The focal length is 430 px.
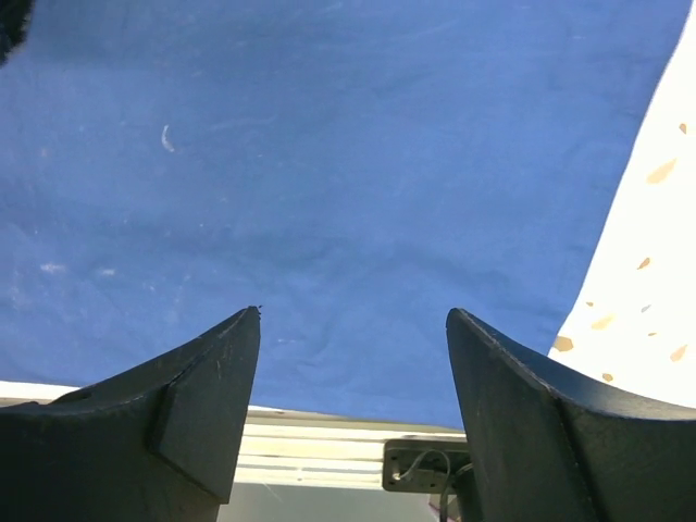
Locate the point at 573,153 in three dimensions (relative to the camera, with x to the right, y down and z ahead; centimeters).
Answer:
(13.1, -6.9, 25.7)

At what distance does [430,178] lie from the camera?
267mm

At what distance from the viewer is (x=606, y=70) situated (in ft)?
0.767

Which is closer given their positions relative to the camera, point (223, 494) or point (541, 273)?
point (223, 494)

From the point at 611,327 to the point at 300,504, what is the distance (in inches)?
14.18

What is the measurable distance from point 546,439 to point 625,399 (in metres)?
0.015

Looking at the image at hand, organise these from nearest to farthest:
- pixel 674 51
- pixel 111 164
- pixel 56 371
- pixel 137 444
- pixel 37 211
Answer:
pixel 137 444 → pixel 674 51 → pixel 111 164 → pixel 37 211 → pixel 56 371

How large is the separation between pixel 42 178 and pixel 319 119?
188mm

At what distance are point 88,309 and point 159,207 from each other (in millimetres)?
122

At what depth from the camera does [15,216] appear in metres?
0.294

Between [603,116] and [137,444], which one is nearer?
[137,444]

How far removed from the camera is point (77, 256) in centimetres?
30.8

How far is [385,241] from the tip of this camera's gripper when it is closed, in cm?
14.6

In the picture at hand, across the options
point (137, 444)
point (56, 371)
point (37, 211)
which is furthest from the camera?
point (56, 371)

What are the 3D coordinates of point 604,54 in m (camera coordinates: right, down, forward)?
(0.135, -0.116, 0.230)

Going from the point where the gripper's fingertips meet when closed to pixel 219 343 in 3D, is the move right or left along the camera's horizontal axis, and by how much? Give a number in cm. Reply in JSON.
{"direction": "left", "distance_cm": 3.3}

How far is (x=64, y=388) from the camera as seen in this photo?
1.261 ft

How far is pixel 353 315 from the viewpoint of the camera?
0.327m

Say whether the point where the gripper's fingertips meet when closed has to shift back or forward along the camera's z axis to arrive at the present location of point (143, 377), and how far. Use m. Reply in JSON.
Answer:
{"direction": "back", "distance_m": 0.064}

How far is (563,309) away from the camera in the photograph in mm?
312

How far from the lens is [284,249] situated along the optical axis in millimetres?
295

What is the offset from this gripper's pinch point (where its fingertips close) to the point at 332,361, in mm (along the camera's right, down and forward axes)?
(-19, 59, 204)

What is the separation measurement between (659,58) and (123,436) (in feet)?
0.972

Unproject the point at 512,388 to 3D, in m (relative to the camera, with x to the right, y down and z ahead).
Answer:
(0.032, 0.025, 0.088)

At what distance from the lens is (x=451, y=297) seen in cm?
31.3

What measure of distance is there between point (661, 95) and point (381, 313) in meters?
0.222

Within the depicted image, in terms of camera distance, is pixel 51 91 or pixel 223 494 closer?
pixel 223 494
